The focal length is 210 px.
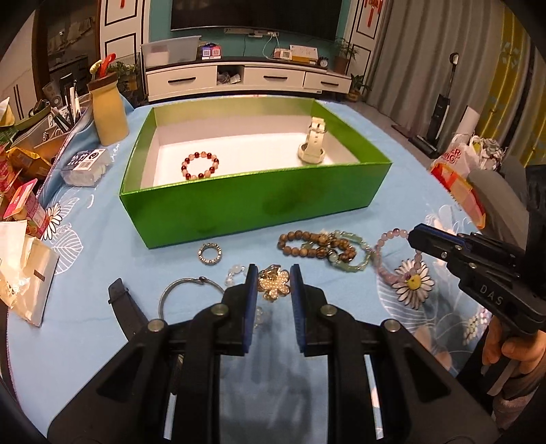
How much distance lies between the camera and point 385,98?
204.9 centimetres

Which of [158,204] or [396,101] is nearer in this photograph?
[158,204]

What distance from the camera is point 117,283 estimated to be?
138 mm

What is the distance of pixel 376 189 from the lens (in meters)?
0.236

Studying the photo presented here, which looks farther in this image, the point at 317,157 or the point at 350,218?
the point at 317,157

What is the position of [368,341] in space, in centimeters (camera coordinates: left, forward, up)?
(-3.6, 6.3, -4.8)

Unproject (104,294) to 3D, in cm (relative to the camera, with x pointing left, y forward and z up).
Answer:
(15.8, 13.9, -7.3)

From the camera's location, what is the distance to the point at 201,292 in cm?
16.4

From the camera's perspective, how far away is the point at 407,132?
1816mm

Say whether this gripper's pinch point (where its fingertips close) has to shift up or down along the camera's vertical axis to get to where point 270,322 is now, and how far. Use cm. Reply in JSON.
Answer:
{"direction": "down", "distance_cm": 5.1}

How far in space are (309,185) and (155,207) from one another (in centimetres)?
13.6

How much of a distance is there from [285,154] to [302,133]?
0.091m

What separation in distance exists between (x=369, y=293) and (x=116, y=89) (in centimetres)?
50.5

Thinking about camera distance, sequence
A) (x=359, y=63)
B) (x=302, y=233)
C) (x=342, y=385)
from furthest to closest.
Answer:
(x=359, y=63)
(x=302, y=233)
(x=342, y=385)

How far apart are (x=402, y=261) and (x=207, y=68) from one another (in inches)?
72.01

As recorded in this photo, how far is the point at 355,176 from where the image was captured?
204mm

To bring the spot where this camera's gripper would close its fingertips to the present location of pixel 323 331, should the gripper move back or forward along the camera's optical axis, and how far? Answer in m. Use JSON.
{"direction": "back", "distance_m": 0.060}

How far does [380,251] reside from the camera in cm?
21.5

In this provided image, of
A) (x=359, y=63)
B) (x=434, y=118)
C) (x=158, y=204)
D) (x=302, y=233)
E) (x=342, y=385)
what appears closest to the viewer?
(x=342, y=385)

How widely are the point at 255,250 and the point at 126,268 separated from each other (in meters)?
0.131

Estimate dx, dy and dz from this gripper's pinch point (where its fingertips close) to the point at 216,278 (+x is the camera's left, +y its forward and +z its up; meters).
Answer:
(0.050, 0.045, -0.020)

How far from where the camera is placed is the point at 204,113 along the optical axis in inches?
11.29

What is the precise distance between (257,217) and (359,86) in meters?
2.749

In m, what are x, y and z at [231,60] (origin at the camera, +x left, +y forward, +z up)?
(0.349, 1.374, 1.306)

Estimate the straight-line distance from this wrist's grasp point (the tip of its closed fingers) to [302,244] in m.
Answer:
0.084

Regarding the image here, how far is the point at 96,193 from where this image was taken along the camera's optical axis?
0.706 feet

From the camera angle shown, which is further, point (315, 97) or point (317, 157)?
point (315, 97)
